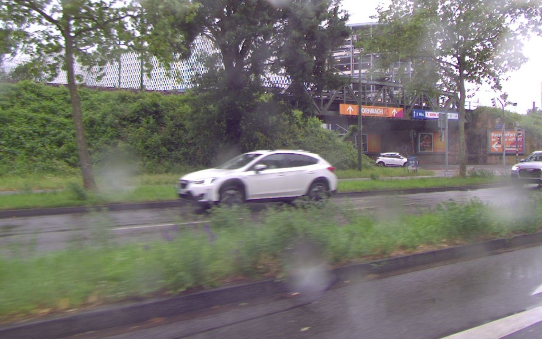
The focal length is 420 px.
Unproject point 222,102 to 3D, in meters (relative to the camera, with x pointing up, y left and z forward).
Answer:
(4.32, 3.28, 27.87)

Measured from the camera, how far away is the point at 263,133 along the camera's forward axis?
101ft

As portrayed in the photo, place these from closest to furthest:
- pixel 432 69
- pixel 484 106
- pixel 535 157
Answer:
pixel 535 157
pixel 432 69
pixel 484 106

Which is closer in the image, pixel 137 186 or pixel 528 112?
pixel 137 186

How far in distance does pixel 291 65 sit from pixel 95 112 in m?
13.0

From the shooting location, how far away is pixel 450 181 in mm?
18691

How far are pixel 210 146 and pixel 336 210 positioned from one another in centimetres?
2158

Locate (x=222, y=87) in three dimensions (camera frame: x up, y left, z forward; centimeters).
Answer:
(453, 281, 2406)

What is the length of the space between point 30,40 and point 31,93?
13556mm

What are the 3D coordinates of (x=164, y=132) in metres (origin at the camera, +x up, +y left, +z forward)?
(2.32, 6.93, 27.14)

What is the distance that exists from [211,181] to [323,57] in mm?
17481

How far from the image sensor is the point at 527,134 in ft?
164

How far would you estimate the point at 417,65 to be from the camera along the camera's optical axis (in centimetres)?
2457

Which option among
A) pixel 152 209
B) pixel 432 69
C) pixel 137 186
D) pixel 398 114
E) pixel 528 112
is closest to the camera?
pixel 152 209

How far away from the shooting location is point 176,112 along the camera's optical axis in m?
30.0

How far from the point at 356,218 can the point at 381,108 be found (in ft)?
133

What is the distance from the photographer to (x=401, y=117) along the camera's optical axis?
51070 millimetres

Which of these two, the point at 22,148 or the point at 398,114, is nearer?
the point at 22,148

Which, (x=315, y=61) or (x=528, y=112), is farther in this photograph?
(x=528, y=112)

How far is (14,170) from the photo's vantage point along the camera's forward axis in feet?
67.6

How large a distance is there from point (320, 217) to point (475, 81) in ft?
72.7

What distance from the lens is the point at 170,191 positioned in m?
12.6

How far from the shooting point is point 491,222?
6663 mm
